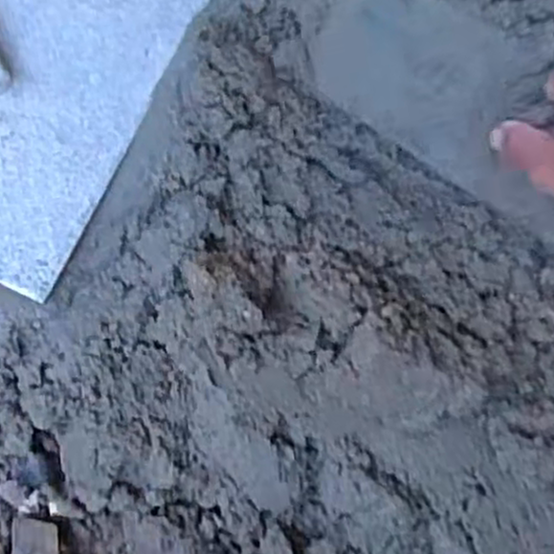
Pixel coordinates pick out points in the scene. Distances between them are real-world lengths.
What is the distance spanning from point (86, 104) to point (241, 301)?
6.67 inches

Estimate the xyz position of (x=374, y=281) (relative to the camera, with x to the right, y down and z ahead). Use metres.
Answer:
(0.056, 0.003, 0.477)

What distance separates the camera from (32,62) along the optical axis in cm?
48.5

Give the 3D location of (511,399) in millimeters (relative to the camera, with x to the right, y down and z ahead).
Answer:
(137, 73, 490)

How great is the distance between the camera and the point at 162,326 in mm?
479

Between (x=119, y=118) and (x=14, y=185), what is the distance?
0.263 ft

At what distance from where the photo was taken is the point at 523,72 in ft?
1.699

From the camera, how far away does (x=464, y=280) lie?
0.502 metres

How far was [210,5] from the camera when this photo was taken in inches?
20.61

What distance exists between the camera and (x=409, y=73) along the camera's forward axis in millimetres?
524

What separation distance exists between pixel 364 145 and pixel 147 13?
0.559 ft

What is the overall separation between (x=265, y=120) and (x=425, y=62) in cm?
11.2

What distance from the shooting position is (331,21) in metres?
0.529

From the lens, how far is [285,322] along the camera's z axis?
1.565ft

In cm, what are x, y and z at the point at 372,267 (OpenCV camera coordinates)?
(5.7, -0.6, 49.0)

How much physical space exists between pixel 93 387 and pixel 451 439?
8.55 inches

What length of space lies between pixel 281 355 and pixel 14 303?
165 mm

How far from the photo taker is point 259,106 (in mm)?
502
